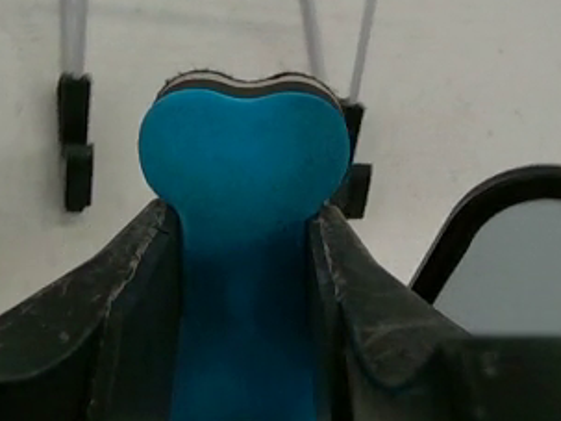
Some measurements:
[request] Determine whether the blue bone-shaped eraser near column 241, row 184 is positioned at a distance of less than 10 in from the camera.
[reply] yes
[request] Determine whether the spot at column 78, row 43 is positioned at a distance of less than 10 in from the camera.
[reply] no
[request] Determine whether the spot at column 295, row 49 is positioned at a distance of less than 10 in from the camera.
[reply] no
[request] Determine whether the spot at column 186, row 132 is positioned at a distance of less than 12 in from the camera.
[reply] yes
